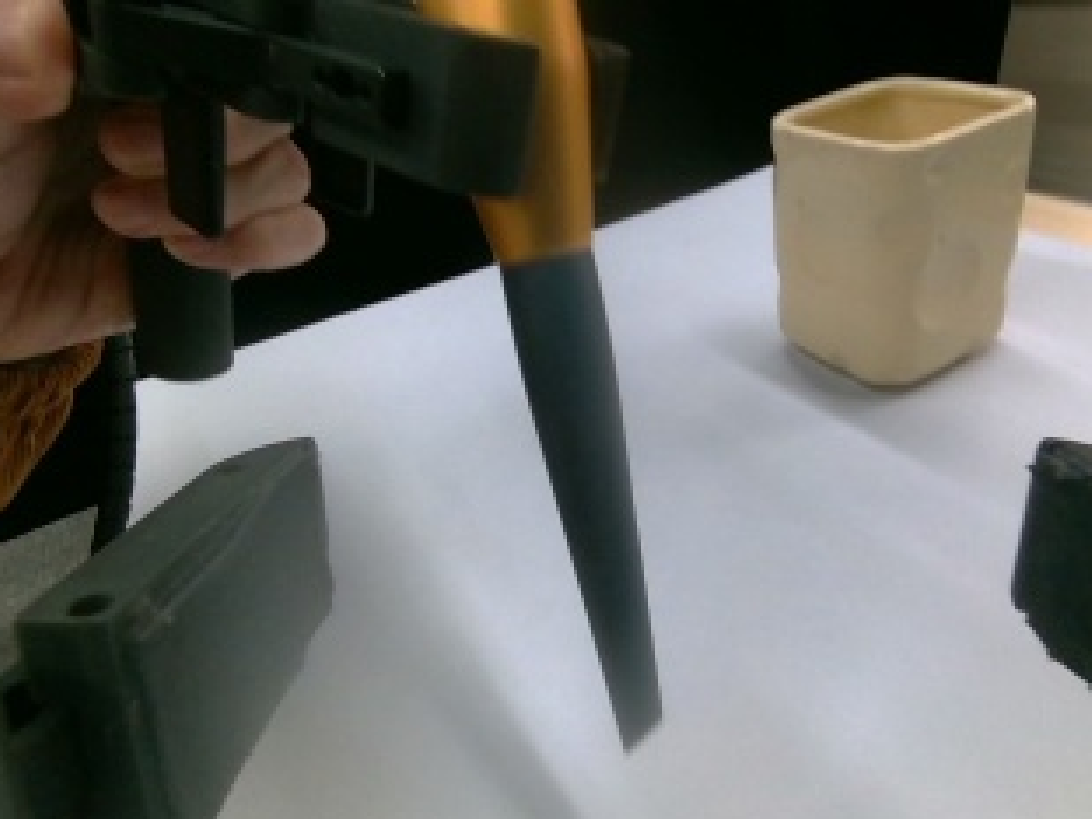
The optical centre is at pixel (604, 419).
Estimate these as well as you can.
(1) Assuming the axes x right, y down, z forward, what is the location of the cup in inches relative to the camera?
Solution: 4.2, -3.8, 10.6
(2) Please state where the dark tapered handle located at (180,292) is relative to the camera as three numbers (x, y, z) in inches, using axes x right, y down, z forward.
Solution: -4.4, -1.3, 7.9
